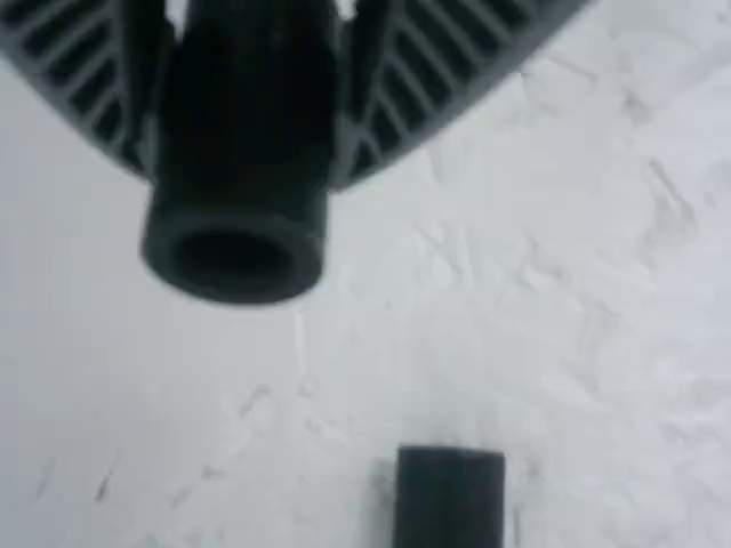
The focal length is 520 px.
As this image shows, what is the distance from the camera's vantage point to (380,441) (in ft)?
0.654

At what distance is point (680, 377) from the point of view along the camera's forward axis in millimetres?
190

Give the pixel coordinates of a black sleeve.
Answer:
[234,172]

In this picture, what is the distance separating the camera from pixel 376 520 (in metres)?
0.202
